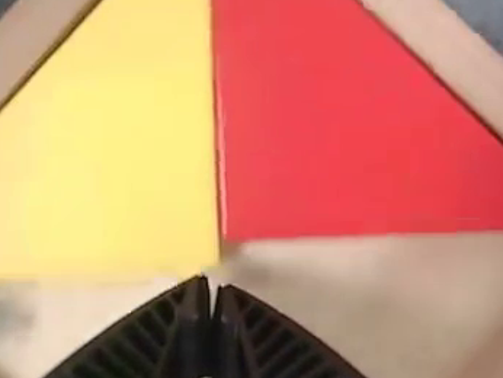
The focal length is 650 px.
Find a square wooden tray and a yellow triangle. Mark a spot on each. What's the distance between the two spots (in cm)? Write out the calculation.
Square wooden tray: at (458, 345), depth ≈ 13.4 cm
Yellow triangle: at (87, 182), depth ≈ 12.3 cm
Difference in the image plane ≈ 8.0 cm
Depth difference = 13.4 - 12.3 = 1.1 cm
Total distance = √(difference in the image plane² + depth difference²) = √(8.0² + 1.1²) = 8.1 cm
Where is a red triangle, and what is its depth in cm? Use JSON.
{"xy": [345, 141], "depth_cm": 12.5}
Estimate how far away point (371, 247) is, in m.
0.132
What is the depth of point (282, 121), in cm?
12.4
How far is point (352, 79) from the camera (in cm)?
12.5
